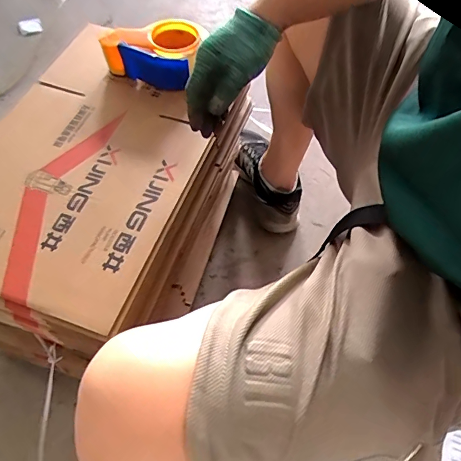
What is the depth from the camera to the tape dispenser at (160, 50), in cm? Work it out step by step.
Opposite edges: (99, 37), (206, 37)
Real size across the view ≈ 17.5 cm
Size in pixels = 206 - 99 = 107 px
Focal length ≈ 430 px
Distance = focal length * real size / size in pixels = 430 * 17.5 / 107 = 70.3 cm
